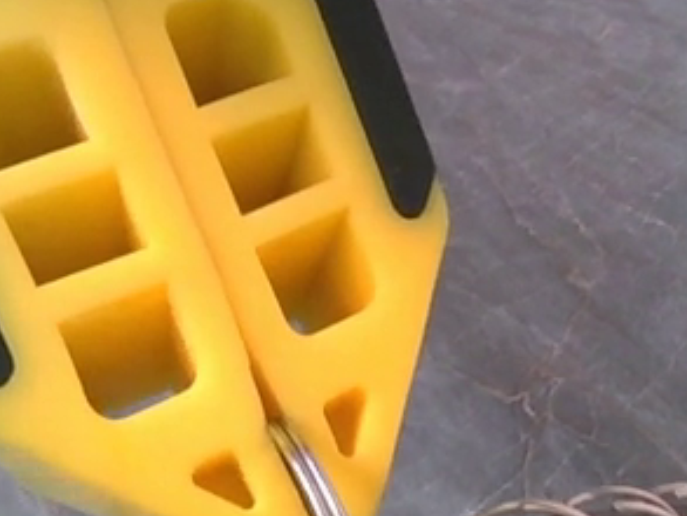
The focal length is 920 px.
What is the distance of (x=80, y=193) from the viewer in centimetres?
8.5

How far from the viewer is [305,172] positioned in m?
0.10

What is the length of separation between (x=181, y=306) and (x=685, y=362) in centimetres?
29.8

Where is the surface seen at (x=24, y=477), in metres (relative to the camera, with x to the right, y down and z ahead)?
(-0.030, 0.021, 0.088)

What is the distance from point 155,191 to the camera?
8.6cm

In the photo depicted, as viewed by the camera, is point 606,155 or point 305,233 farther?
point 606,155

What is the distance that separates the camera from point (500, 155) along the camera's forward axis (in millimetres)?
445

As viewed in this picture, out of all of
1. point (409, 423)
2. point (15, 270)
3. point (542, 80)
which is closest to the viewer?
point (15, 270)

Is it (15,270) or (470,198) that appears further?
(470,198)

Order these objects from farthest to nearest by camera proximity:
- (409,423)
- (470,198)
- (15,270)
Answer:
(470,198)
(409,423)
(15,270)

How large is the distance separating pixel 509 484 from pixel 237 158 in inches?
9.64

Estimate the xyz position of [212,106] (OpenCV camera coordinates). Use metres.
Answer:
(-0.013, -0.015, 0.090)

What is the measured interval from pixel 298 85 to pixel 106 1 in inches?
0.77

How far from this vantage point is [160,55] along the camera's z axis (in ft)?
0.29

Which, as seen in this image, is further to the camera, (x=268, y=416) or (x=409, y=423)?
(x=409, y=423)

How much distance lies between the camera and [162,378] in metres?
0.10

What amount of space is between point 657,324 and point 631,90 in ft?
0.54

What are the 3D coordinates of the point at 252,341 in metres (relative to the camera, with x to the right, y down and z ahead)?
(-0.009, 0.008, 0.090)

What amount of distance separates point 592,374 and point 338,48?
0.900 ft

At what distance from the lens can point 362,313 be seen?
0.310ft

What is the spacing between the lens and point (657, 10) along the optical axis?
0.53 metres

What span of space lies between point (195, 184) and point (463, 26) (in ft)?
1.55

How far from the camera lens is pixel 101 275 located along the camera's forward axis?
0.276ft
